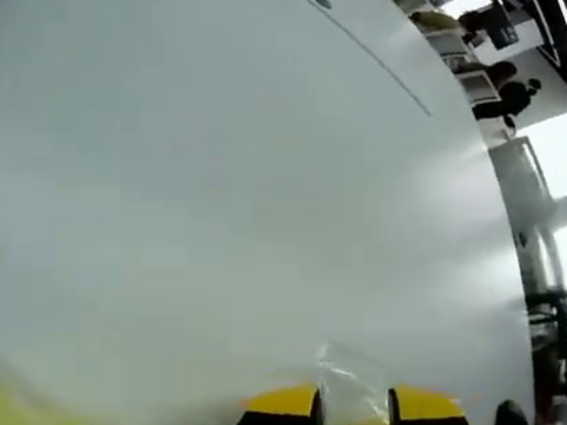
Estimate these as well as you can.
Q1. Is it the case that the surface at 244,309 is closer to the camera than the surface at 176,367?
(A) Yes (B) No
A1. (B) No

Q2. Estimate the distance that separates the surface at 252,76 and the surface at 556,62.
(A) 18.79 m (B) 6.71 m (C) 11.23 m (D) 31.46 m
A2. (B) 6.71 m

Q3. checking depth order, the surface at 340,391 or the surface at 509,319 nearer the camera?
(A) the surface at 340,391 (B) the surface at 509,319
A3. (A) the surface at 340,391

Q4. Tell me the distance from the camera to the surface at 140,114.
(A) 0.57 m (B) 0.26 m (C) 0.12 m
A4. (C) 0.12 m

